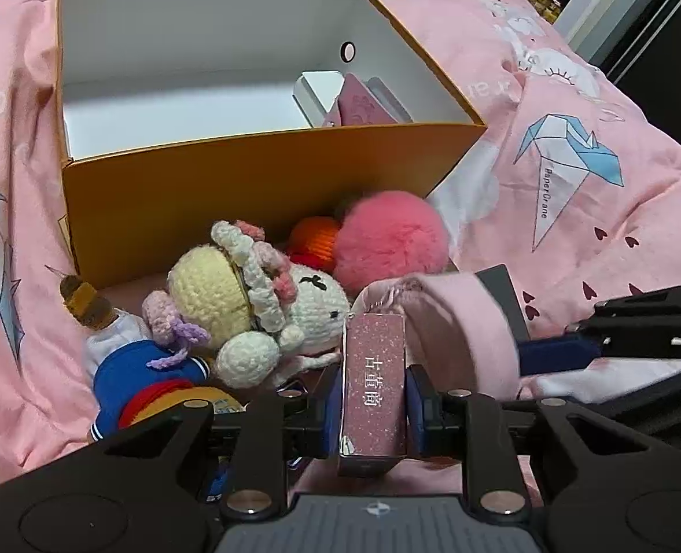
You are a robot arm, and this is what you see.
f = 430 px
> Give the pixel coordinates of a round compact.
not in view
> The pink bedspread at pixel <607, 233> or the point at <59, 550>, which one's closer?
the point at <59, 550>
> Point to a crochet doll, then give the depth in centimeters.
<253, 291>, 20.1 cm
> With the point at <320, 131> as zero, what's the depth of the pink pom-pom at pixel <391, 240>?
4.8 cm
> How much distance separates the camera from the point at <644, 335>?
16.1 cm
> The point at <647, 543> is how far from the point at <599, 129>?
43.4 cm
